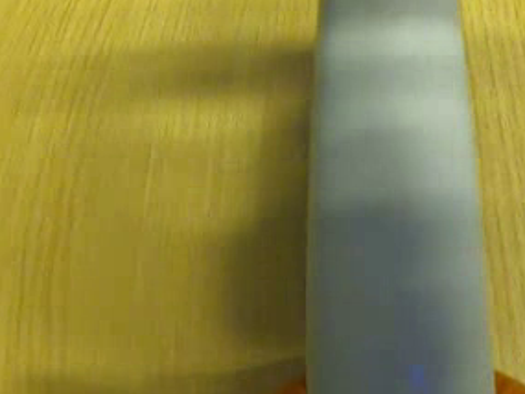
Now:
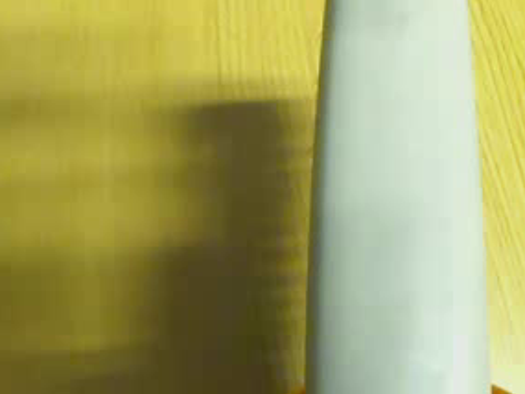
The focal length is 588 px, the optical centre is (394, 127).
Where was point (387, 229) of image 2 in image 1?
moved
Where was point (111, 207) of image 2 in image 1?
out of view
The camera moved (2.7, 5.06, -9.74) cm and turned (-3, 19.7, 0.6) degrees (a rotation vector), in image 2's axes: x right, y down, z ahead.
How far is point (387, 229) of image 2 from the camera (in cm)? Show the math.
In image 1: it moved, so can't triangulate
Depth by eye ≈ 11.2 cm
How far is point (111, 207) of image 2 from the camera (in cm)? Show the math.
In image 1: out of view, so can't triangulate
Depth by eye ≈ 22.0 cm
